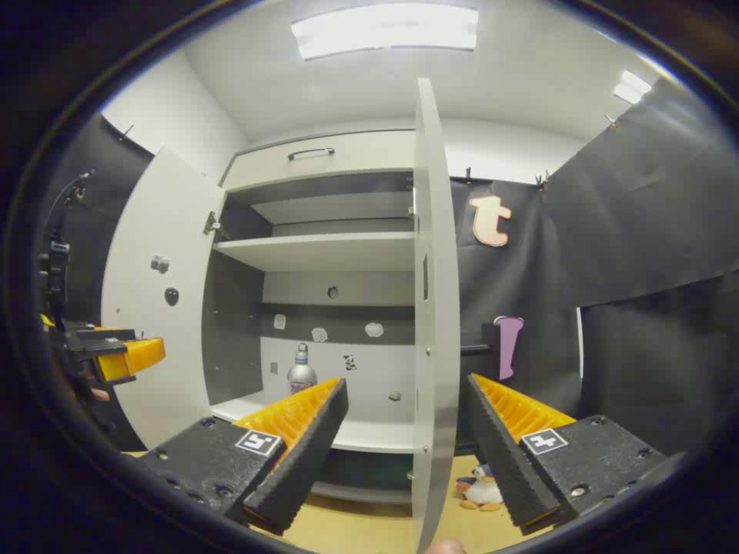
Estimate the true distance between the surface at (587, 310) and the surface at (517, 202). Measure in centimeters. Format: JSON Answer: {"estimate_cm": 66.8}
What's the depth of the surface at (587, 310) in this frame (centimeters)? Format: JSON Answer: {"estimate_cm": 63.7}
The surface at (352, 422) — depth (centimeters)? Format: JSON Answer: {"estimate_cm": 48.7}
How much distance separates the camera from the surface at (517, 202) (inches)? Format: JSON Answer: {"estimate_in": 38.8}
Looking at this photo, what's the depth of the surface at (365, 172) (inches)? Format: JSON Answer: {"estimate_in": 19.3}
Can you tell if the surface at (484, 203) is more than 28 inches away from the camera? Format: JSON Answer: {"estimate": true}
